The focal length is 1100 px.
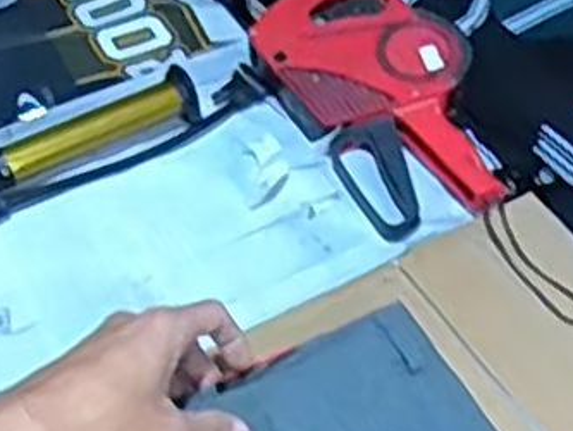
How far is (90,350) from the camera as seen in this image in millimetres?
572

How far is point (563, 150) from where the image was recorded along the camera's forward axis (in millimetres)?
827

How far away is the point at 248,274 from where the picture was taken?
759mm

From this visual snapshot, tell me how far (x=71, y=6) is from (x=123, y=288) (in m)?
0.337

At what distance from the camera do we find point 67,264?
75.0 cm

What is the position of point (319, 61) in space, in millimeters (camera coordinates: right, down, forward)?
(25, -119, 847)

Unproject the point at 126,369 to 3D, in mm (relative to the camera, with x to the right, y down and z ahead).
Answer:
(-81, 78, 561)

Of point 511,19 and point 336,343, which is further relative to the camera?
point 511,19

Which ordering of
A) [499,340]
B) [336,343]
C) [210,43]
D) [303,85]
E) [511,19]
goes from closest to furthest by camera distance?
[336,343] < [499,340] < [303,85] < [210,43] < [511,19]

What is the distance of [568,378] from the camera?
28.56 inches

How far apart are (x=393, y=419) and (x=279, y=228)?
0.616 feet

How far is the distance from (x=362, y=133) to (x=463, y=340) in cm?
17.9

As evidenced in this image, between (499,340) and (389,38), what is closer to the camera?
(499,340)

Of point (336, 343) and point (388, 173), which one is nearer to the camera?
point (336, 343)

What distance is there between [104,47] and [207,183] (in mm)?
212

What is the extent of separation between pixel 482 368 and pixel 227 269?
0.183 meters

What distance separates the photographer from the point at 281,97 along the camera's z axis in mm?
863

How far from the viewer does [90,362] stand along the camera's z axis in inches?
22.01

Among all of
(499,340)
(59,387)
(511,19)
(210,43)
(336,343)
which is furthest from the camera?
(511,19)

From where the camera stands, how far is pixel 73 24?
3.136 ft

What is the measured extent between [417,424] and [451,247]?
0.519 ft

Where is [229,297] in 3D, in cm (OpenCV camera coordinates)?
(-3.8, 5.5, 73.9)

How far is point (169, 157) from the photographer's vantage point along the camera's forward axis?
0.813m
